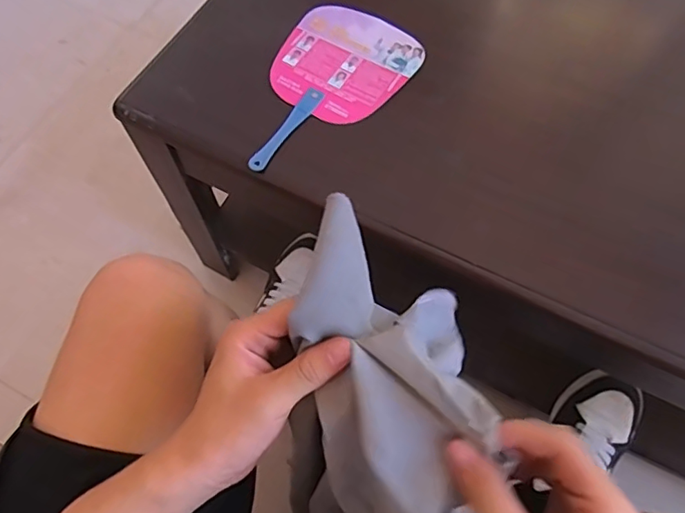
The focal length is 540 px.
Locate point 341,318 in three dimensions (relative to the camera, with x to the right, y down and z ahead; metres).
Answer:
(-0.001, 0.035, 0.302)

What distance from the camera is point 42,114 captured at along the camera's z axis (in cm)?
119.9

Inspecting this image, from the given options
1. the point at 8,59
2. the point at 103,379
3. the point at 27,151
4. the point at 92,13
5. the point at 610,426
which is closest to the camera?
the point at 103,379

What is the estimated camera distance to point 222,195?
97.0 cm

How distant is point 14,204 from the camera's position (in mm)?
1097

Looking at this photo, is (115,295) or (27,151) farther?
(27,151)

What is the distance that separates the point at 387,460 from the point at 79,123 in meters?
1.202

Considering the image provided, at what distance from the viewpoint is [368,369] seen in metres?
0.288

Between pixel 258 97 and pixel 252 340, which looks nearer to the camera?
pixel 252 340

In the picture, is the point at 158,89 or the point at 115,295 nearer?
the point at 115,295

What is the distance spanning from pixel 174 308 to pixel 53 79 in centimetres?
107.1

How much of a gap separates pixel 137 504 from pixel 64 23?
1460 mm

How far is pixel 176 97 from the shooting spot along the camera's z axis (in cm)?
73.6

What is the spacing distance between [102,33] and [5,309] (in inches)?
31.78

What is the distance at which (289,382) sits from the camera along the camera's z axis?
297 millimetres

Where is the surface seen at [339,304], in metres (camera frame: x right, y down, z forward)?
(-0.002, 0.027, 0.302)

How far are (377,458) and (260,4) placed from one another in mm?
762

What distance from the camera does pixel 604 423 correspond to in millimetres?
767

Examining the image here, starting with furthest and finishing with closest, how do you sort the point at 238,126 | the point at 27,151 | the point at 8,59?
1. the point at 8,59
2. the point at 27,151
3. the point at 238,126

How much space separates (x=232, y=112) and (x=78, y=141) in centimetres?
52.6

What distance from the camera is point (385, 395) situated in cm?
28.7

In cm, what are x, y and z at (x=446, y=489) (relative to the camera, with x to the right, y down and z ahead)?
(5.3, 11.9, 27.8)

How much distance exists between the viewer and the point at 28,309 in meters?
1.036
